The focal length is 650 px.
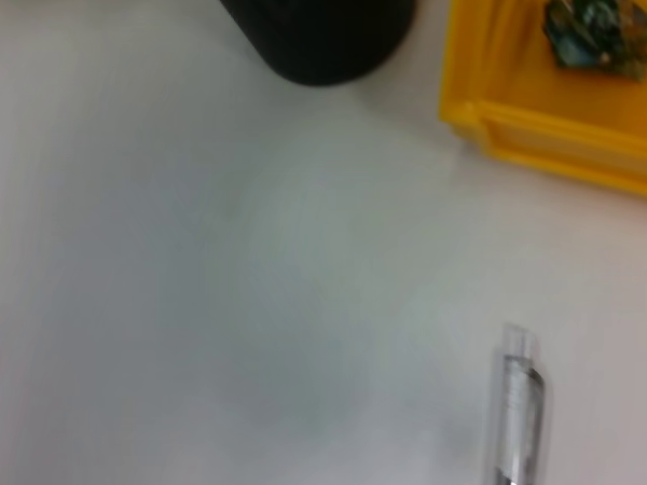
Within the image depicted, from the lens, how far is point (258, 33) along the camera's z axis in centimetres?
26.3

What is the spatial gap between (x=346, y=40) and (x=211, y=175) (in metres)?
0.090

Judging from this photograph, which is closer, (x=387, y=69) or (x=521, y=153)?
(x=521, y=153)

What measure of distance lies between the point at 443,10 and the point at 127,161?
0.164 metres

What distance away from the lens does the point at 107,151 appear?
32.3cm

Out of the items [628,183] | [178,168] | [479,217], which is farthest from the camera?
[178,168]

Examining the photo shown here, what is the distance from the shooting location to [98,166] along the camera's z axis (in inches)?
12.72

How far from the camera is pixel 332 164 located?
29.3 centimetres

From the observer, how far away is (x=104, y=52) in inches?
13.18

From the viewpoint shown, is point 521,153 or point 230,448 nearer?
point 521,153

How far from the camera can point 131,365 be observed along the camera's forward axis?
29.9 cm

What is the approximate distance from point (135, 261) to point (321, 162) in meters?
0.099

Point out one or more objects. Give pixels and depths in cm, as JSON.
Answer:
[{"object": "pen", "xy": [519, 414], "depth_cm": 24.9}]

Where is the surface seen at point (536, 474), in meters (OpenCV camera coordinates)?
(0.081, 0.088, 0.248)

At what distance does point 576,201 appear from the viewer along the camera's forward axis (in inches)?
10.36

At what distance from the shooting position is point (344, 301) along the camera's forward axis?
0.280m

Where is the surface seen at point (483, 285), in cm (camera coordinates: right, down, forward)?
(6.5, 1.7, 26.6)

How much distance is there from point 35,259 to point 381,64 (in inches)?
7.49
